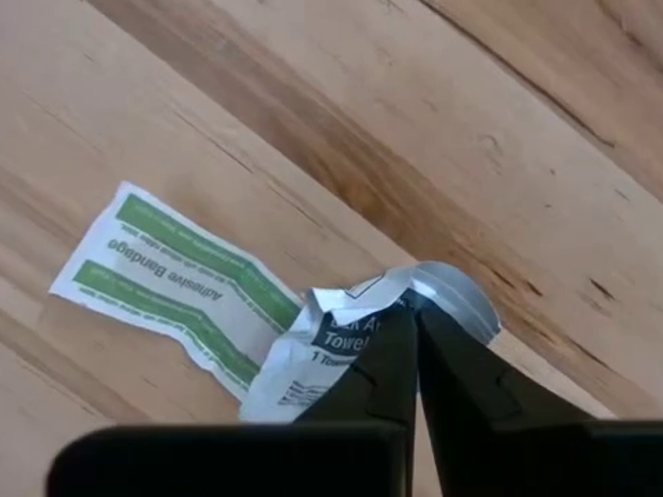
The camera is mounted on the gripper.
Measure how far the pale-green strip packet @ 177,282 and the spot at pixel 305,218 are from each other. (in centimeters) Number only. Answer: 3.8
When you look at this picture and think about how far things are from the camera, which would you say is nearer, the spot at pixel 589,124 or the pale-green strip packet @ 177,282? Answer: spot at pixel 589,124
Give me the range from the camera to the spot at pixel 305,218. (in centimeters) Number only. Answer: 10.4
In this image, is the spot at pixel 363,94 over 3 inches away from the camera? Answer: yes
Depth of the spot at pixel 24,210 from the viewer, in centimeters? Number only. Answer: 12.1
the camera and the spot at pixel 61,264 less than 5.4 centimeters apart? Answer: no
